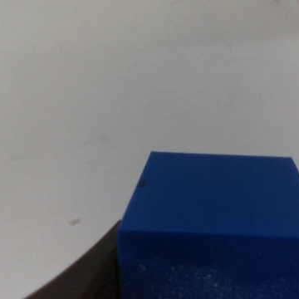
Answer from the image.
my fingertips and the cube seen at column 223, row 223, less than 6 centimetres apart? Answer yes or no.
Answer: yes
